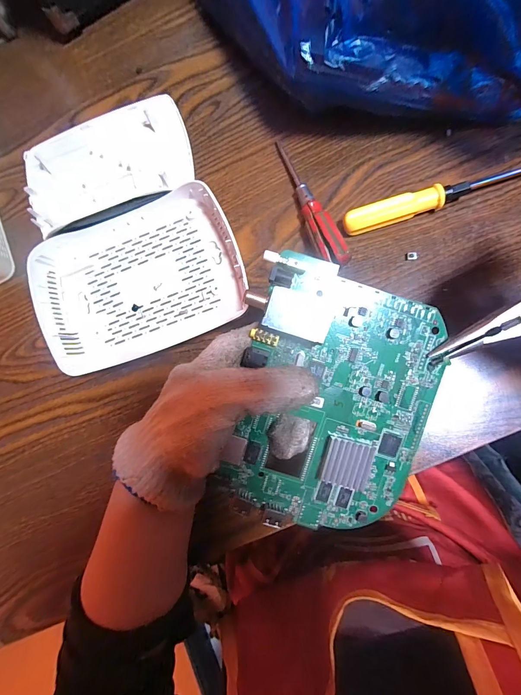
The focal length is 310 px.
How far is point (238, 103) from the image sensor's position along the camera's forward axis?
12.21 inches

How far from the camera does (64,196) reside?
0.31 m

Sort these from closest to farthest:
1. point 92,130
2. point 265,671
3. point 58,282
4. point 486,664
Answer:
point 486,664
point 265,671
point 58,282
point 92,130

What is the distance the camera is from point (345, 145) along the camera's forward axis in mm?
293

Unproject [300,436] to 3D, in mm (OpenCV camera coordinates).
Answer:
(24, 54, 190)

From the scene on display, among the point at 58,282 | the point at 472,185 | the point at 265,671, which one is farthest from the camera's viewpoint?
the point at 58,282

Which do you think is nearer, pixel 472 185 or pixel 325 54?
pixel 325 54

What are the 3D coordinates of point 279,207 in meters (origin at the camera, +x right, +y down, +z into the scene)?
(0.018, -0.131, 0.293)

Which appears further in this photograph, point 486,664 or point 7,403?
point 7,403

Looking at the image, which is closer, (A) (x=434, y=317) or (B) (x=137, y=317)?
(A) (x=434, y=317)

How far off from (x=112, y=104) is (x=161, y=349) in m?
0.27

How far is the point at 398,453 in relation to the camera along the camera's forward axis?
19.9cm

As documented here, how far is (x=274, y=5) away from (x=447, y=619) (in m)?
0.42

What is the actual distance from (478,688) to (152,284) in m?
0.33

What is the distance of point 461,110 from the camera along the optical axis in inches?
10.20

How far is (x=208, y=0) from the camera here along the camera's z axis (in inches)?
12.16

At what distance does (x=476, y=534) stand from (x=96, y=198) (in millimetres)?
540

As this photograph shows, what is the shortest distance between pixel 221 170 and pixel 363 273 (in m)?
0.17

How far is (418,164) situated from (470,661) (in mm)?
342

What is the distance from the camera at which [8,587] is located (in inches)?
11.48

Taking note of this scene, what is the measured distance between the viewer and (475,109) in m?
0.26

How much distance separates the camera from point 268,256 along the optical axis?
7.23 inches

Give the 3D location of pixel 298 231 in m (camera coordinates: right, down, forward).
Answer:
(0.035, -0.107, 0.290)
